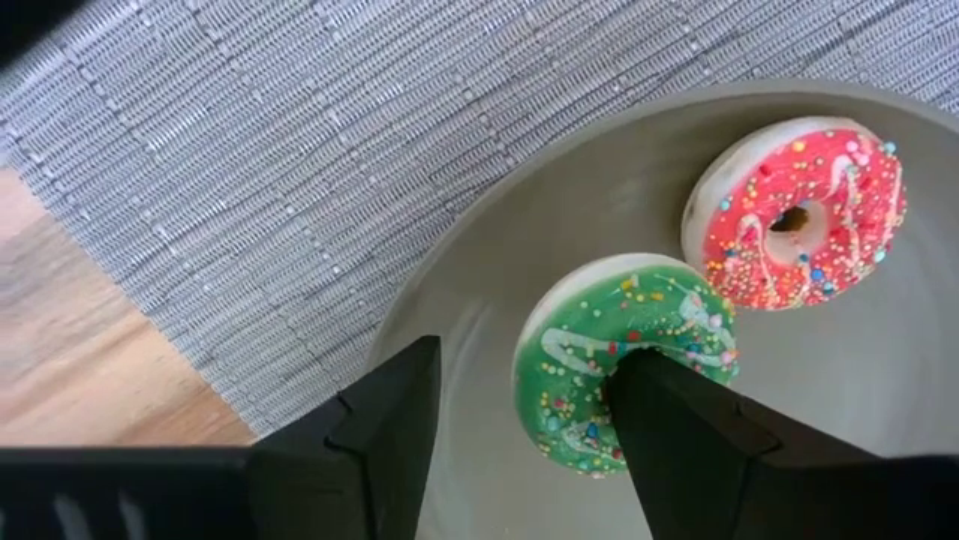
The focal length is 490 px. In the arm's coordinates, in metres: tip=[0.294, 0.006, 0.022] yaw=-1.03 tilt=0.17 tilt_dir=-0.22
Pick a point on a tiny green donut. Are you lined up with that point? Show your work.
Tiny green donut: at (634, 302)
Spot straight below the gripper: (528, 359)
Offset right in the picture ≈ 0.018 m
Offset up in the picture ≈ 0.017 m
Picture right, in the arm's axes = (cos(yaw), sin(yaw)) = (cos(-1.03), sin(-1.03)) = (0.515, -0.857)
Picture up, in the arm's axes = (-sin(yaw), cos(yaw)) = (0.857, 0.515)
Move = offset right × picture right + offset up × picture up = 0.018 × (0.515, -0.857) + 0.017 × (0.857, 0.515) = (0.024, -0.007) m
New position = tip + move = (0.294, 0.006) + (0.024, -0.007) = (0.318, -0.001) m
Distance to move = √(0.024² + (-0.007)²) = 0.025 m
Lined up (within 0.02 m)? 0.025 ≥ 0.02, so no
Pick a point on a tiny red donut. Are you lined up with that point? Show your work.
Tiny red donut: at (794, 212)
Spot straight below the gripper: (528, 359)
Offset right in the picture ≈ 0.067 m
Offset up in the picture ≈ 0.032 m
Picture right, in the arm's axes = (cos(yaw), sin(yaw)) = (cos(-1.03), sin(-1.03)) = (0.515, -0.857)
Picture up, in the arm's axes = (-sin(yaw), cos(yaw)) = (0.857, 0.515)
Move = offset right × picture right + offset up × picture up = 0.067 × (0.515, -0.857) + 0.032 × (0.857, 0.515) = (0.062, -0.041) m
New position = tip + move = (0.294, 0.006) + (0.062, -0.041) = (0.356, -0.035) m
Distance to move = √(0.062² + (-0.041)²) = 0.074 m
Lined up (within 0.02 m)? 0.074 ≥ 0.02, so no
